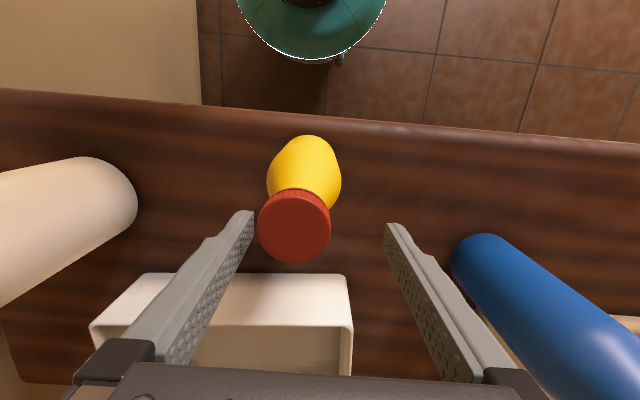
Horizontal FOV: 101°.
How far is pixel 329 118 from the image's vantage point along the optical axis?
26.7cm

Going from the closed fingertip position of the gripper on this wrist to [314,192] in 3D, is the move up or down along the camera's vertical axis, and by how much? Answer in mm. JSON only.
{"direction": "up", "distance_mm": 22}

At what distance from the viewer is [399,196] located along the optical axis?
283mm

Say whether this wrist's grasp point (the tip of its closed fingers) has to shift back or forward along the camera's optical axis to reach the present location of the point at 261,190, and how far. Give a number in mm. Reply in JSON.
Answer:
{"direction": "forward", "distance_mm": 114}

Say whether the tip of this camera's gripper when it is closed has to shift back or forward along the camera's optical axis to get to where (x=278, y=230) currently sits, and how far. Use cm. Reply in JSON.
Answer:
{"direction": "back", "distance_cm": 4.7}

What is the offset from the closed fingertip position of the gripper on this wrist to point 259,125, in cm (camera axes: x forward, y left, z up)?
(9.3, 5.9, 9.1)

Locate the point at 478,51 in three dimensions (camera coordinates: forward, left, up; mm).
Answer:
(948, -562, 527)

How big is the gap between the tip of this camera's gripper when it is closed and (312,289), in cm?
14.0

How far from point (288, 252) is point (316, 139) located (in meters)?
0.134

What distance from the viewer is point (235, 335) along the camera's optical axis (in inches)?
13.30

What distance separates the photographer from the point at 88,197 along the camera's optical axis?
8.85 inches

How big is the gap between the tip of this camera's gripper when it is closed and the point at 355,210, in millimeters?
128

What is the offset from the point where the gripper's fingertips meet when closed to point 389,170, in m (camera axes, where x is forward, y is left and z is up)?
(0.107, -0.072, 0.048)

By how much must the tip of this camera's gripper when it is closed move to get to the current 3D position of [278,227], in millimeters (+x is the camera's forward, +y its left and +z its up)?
(-48, 18, 6)

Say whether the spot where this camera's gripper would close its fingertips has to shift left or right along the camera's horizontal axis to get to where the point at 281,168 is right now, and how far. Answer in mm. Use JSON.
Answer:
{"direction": "left", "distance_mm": 24}

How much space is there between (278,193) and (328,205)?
0.047 meters

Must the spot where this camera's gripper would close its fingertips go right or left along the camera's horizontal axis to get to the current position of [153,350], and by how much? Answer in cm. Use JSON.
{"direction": "left", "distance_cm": 4.2}

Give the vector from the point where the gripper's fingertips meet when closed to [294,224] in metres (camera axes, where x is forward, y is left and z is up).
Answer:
(-0.048, 0.011, 0.007)

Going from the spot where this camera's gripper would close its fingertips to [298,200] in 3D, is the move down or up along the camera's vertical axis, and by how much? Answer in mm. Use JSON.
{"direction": "up", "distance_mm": 18}
